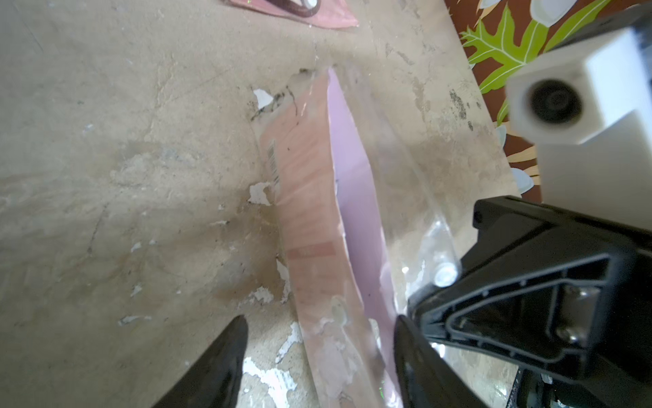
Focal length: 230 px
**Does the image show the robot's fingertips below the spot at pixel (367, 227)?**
yes

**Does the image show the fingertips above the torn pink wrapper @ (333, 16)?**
no

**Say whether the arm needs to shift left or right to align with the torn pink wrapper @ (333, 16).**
right

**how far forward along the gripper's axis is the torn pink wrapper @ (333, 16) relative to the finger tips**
around 26.4 centimeters

